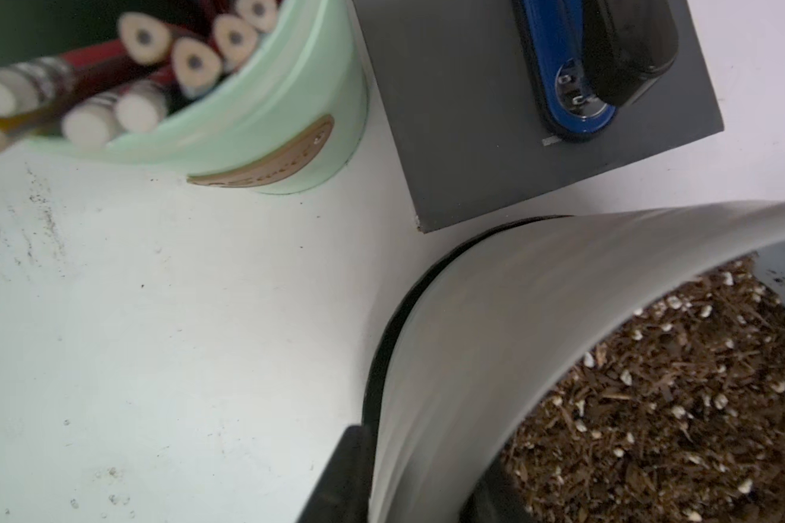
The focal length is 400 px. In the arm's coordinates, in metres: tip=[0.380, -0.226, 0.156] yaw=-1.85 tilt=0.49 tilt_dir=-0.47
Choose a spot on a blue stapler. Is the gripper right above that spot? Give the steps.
Blue stapler: at (581, 21)
Where the gripper would land: (416, 445)
Offset right in the image ≈ 0.079 m
Offset up in the image ≈ 0.132 m
Image right, in the arm's axes = (cos(yaw), sin(yaw)) = (cos(-1.85), sin(-1.85)) = (-0.276, -0.961)
Image up, in the arm's axes = (-sin(yaw), cos(yaw)) = (0.961, -0.276)
Move = offset right · image right + offset up · image up = 0.079 · (-0.276, -0.961) + 0.132 · (0.961, -0.276) = (0.105, -0.112) m
Target = tip + move = (0.380, -0.226) + (0.105, -0.112) = (0.485, -0.338) m
Distance to move = √(0.105² + (-0.112)²) = 0.154 m
Lined up (within 0.02 m)? 0.154 ≥ 0.02, so no
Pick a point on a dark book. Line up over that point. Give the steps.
Dark book: at (438, 83)
Where the gripper would land: (416, 445)
Offset right in the image ≈ 0.022 m
Offset up in the image ≈ 0.116 m
Image right, in the arm's axes = (cos(yaw), sin(yaw)) = (cos(-1.85), sin(-1.85)) = (-0.276, -0.961)
Image up, in the arm's axes = (-sin(yaw), cos(yaw)) = (0.961, -0.276)
Move = offset right · image right + offset up · image up = 0.022 · (-0.276, -0.961) + 0.116 · (0.961, -0.276) = (0.105, -0.053) m
Target = tip + move = (0.380, -0.226) + (0.105, -0.053) = (0.485, -0.279) m
Distance to move = √(0.105² + (-0.053)²) = 0.118 m
Lined up before moving (within 0.02 m)? 0.118 ≥ 0.02, so no
